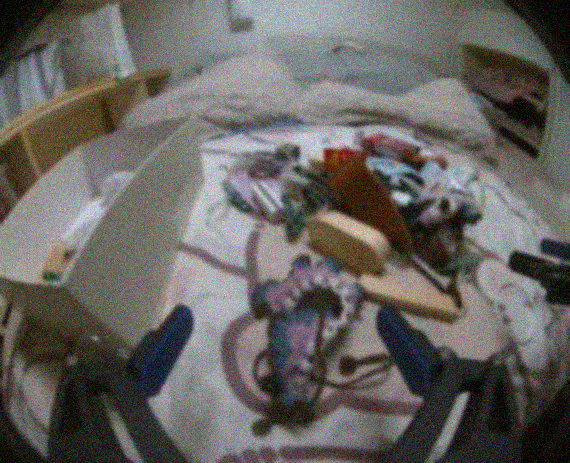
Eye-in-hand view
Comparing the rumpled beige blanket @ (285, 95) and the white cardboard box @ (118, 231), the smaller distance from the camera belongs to the white cardboard box.
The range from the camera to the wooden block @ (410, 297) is 6.2 in.
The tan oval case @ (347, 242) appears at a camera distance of 7.6 in.
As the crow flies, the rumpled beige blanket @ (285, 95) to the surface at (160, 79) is 34.8 in.
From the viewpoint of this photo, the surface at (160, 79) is 33.7 in away.
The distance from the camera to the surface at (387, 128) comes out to 17.9 in.
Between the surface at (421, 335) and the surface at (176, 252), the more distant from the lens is the surface at (176, 252).
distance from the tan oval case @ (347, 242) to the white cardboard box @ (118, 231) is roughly 7.3 in
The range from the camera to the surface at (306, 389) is 5.0 in.
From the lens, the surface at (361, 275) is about 7.2 in away.
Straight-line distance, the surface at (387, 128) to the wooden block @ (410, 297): 18.9 in.
